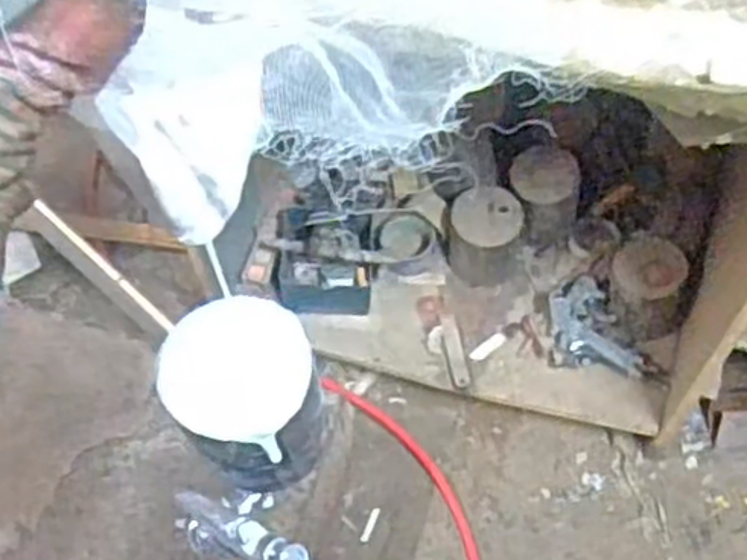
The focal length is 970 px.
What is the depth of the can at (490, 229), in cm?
150.6
